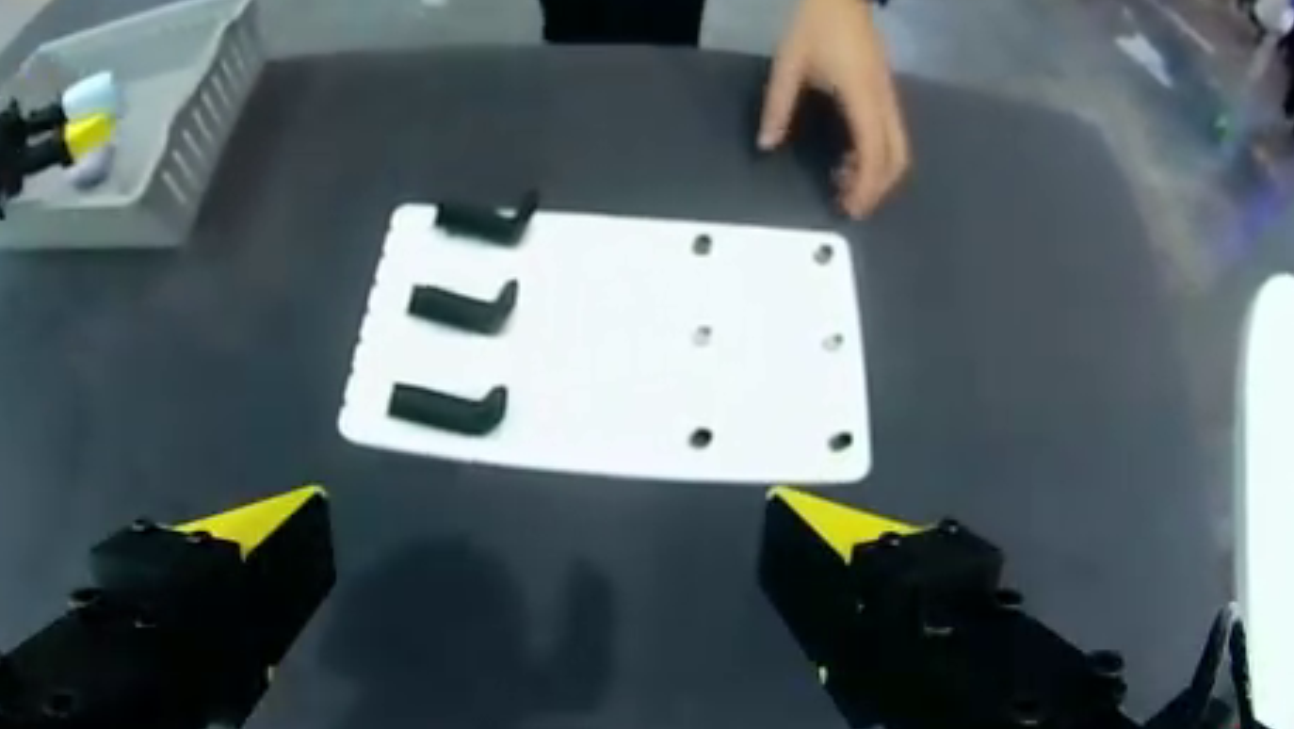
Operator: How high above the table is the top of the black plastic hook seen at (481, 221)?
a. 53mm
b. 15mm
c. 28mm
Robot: c. 28mm
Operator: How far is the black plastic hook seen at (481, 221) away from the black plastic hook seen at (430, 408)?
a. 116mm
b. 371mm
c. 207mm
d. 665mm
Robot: a. 116mm
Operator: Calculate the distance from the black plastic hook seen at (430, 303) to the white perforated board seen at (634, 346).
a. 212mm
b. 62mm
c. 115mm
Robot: c. 115mm
